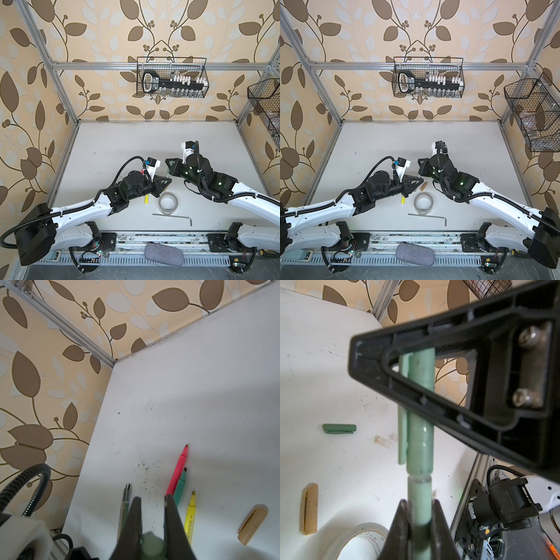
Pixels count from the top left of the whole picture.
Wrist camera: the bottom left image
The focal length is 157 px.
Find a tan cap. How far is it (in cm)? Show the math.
Position in the image: (253, 523)
Edge pixels: (239, 541), (262, 508)
Apparent size = √((262 - 239)² + (541 - 508)²) = 40 px
Actual size ≈ 5.7 cm
Depth = focal length × actual size / apparent size = 157 × 5.7 / 40 = 22.4 cm
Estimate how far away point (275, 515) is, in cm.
22.8
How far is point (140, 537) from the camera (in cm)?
7.3
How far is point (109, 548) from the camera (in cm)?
39.2
